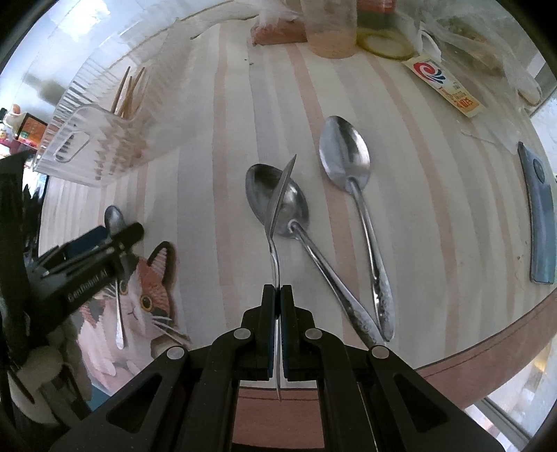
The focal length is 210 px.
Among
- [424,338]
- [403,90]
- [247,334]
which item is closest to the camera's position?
[247,334]

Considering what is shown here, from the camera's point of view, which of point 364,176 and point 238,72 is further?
point 238,72

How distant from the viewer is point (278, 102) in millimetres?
186

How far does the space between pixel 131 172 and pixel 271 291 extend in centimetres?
23.7

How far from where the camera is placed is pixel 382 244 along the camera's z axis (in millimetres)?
152

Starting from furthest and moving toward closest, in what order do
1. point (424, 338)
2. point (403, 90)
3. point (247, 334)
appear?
point (403, 90) → point (424, 338) → point (247, 334)

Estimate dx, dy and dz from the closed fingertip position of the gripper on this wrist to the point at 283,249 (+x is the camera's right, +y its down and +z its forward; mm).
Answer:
(3, -26, 37)

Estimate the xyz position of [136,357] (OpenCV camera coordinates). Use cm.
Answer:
(-16.5, 14.1, 17.8)

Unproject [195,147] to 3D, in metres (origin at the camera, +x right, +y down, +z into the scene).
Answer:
(-0.087, -0.092, 0.198)

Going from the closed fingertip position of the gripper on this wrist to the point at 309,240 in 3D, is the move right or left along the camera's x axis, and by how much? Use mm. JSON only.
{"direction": "right", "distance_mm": 22}

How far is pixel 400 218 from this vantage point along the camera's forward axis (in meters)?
0.15

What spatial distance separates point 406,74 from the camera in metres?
0.16

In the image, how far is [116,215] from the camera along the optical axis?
0.20m

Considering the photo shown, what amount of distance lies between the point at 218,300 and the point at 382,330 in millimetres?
137

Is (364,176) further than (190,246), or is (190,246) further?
(190,246)

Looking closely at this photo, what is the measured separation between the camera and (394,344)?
0.452 ft

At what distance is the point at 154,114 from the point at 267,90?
15.2 cm

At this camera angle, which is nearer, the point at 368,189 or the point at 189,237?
the point at 368,189

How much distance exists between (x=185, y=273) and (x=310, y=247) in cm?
11.4

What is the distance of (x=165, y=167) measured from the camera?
0.20 metres

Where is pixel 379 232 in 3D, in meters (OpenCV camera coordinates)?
(0.078, -0.003, 0.153)

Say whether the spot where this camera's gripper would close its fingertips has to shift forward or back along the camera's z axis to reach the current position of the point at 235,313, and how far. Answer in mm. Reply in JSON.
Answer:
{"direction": "forward", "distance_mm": 35}

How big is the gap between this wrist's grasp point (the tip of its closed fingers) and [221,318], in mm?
70

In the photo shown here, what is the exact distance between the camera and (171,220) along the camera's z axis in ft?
0.63

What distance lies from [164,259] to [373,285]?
0.615 feet

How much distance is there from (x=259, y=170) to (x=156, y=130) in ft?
0.56

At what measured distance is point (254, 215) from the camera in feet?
0.57
